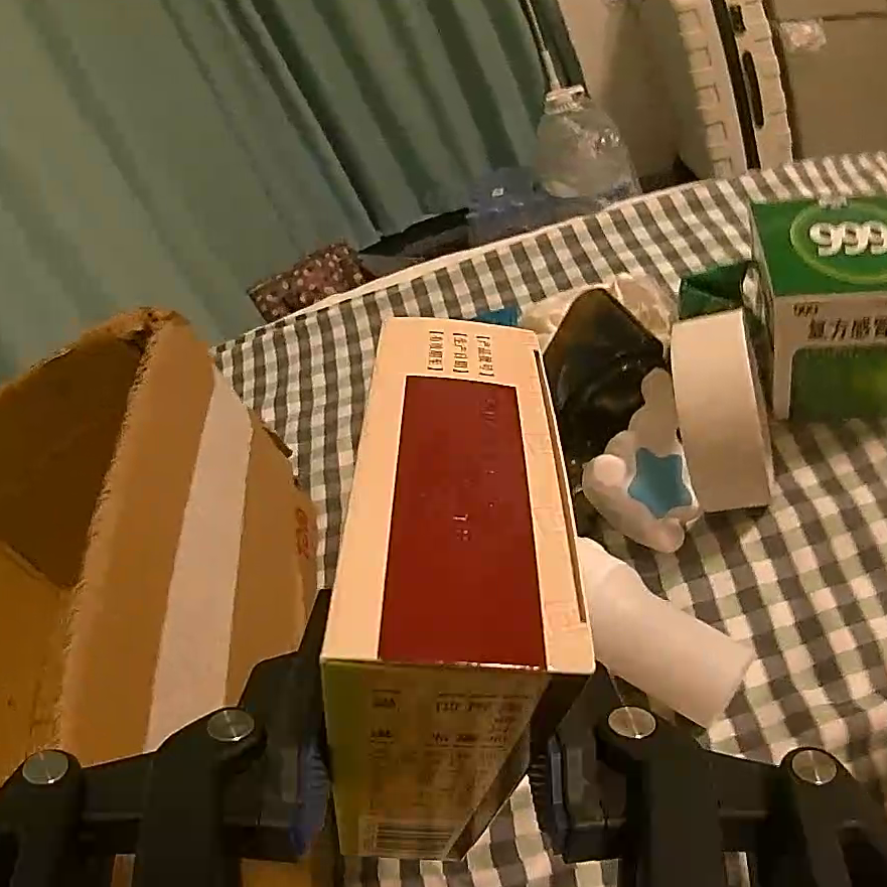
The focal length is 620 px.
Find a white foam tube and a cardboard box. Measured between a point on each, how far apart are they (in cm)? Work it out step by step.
White foam tube: pixel (670, 653), depth: about 18.4 cm
Cardboard box: pixel (457, 631), depth: about 6.5 cm
Offset in the image plane: about 9.0 cm
Depth offset = 18.4 - 6.5 = 11.9 cm
Distance = sqrt(offset in the image plane^2 + depth offset^2) = sqrt(9.0^2 + 11.9^2) = 14.9 cm
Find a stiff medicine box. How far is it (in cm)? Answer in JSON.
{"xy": [860, 281], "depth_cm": 19.2}
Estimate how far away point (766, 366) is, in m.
0.249
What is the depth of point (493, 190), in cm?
155.4
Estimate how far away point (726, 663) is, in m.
0.176
